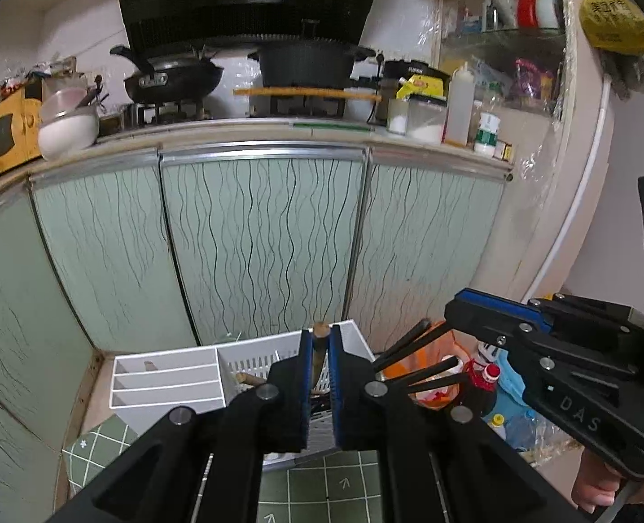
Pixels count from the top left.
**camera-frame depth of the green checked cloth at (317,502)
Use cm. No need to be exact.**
24 centimetres

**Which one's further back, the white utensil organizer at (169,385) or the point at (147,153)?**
the point at (147,153)

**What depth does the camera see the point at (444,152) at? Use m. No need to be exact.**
0.57 metres

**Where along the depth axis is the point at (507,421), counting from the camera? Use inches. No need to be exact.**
23 inches

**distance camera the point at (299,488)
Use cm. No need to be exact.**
26 centimetres

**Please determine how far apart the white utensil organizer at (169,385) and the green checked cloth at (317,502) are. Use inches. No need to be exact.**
9 inches

